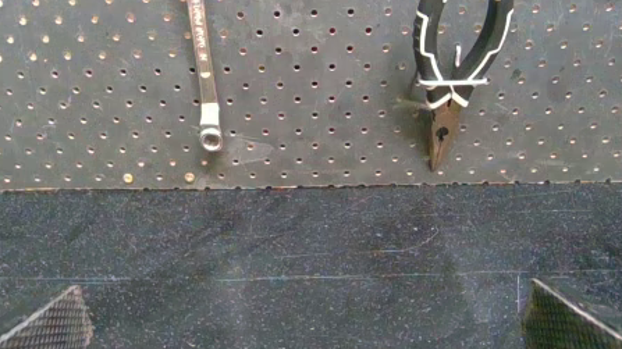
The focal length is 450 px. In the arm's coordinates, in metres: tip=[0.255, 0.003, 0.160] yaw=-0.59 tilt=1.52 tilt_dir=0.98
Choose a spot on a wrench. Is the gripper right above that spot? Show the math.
Wrench: at (194, 18)
Going straight down, the gripper lands: below the picture
Offset right in the picture ~ -0.081 m
Offset up in the picture ~ 0.233 m
Picture right, in the arm's axes = (cos(yaw), sin(yaw)) = (cos(-0.59), sin(-0.59)) = (0.831, -0.556)
Picture up, in the arm's axes = (-sin(yaw), cos(yaw)) = (0.556, 0.831)
Move = offset right * picture right + offset up * picture up = -0.081 * (0.831, -0.556) + 0.233 * (0.556, 0.831) = (0.062, 0.239) m
Target = tip + move = (0.255, 0.003) + (0.062, 0.239) = (0.317, 0.242) m
Distance to move = sqrt(0.062**2 + 0.239**2) = 0.247 m
Lined up (within 0.02 m)? 0.247 >= 0.02, so no
